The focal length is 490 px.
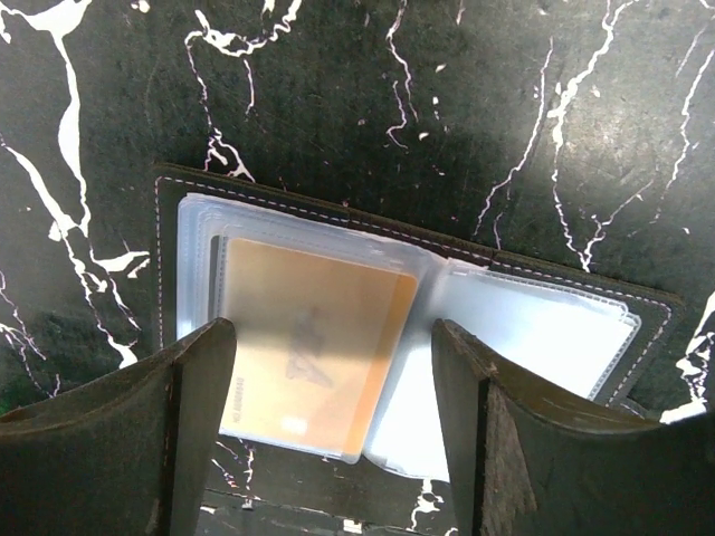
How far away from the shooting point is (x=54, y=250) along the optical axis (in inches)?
6.48

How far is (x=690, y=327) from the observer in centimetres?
14.4

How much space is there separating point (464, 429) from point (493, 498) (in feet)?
0.073

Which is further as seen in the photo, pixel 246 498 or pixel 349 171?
pixel 246 498

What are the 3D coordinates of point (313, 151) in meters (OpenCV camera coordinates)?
(-0.012, -0.032, 0.131)

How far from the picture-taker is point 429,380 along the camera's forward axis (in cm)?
16.4

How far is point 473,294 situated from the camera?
0.475 feet

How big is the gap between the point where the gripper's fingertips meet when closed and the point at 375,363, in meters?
0.022

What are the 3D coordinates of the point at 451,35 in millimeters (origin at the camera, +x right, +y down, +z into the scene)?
(22, -53, 111)

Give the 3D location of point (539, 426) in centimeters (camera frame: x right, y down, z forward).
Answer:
(2.5, 2.2, 6.6)

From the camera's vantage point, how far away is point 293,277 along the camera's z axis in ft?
0.479

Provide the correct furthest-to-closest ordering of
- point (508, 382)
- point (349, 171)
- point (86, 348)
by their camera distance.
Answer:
point (86, 348), point (349, 171), point (508, 382)

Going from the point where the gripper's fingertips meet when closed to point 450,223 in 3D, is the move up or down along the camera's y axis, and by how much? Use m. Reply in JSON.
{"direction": "up", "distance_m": 0.032}

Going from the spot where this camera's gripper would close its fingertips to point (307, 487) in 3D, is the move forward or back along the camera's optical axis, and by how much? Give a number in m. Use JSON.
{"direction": "forward", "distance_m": 0.071}

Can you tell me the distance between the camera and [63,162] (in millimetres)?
145

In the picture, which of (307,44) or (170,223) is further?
(170,223)

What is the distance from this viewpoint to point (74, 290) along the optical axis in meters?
0.174

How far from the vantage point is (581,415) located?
0.071 m

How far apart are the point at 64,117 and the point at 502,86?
12.0cm

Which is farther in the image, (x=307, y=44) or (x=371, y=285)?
(x=371, y=285)

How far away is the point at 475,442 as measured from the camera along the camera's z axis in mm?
98

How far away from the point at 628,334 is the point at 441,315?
5.7cm

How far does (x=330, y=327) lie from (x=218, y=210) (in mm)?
49

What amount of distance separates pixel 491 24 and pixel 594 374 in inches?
4.38

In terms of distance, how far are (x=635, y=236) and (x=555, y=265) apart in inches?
0.85

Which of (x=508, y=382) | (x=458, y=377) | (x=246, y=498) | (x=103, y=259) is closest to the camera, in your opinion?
(x=508, y=382)

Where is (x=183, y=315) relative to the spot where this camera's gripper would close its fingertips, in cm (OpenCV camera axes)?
(-5.0, -0.3, 1.4)
